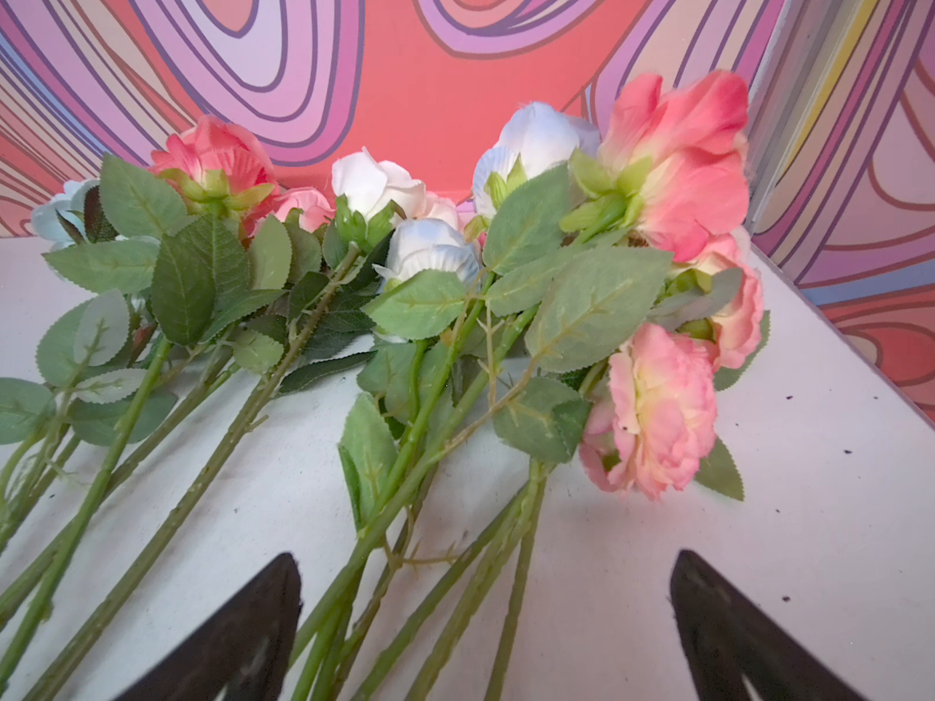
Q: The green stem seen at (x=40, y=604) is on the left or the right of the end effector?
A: left
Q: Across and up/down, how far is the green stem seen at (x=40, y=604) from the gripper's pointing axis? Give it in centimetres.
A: 16.5 left; 6.1 down
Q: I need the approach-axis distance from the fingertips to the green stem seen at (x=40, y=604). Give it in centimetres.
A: 3.2
